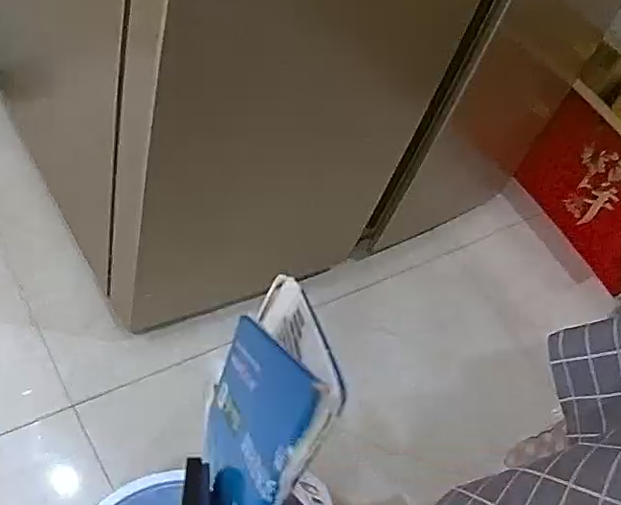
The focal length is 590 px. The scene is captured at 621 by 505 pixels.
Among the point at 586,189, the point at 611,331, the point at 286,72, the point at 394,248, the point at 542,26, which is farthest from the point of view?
the point at 586,189

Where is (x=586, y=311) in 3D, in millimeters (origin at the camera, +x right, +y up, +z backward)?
(632, -115, -1233)

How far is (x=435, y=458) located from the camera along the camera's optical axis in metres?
0.89

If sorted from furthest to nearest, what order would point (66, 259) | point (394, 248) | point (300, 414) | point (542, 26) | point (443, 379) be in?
point (394, 248)
point (443, 379)
point (66, 259)
point (542, 26)
point (300, 414)

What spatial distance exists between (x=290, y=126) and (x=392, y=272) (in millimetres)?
505

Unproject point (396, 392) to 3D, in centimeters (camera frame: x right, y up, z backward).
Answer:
(14.4, -22.6, -93.9)

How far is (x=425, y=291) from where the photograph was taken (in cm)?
109.5

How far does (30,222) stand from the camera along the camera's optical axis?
0.92m

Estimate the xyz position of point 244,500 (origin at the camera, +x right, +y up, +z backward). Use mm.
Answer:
(-10, -39, -87)

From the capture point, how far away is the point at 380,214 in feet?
3.37

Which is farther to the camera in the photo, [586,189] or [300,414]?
[586,189]

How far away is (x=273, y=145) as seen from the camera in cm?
67.2

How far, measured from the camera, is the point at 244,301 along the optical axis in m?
0.95

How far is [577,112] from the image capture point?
3.979ft

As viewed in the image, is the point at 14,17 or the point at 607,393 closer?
the point at 607,393

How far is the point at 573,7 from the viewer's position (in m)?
0.81

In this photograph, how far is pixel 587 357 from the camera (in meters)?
0.49

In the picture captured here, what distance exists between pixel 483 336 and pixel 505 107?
1.382 ft

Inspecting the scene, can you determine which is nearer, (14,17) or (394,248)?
(14,17)

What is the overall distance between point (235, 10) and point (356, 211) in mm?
482

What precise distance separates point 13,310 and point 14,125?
1.431 feet

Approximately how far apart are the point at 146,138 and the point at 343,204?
388mm
